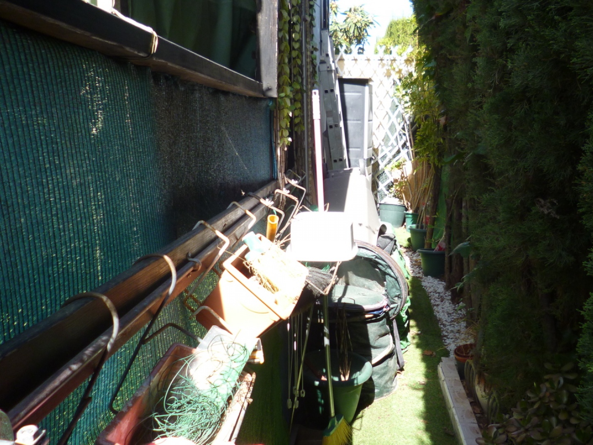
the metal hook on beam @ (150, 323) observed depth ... 1.00 m
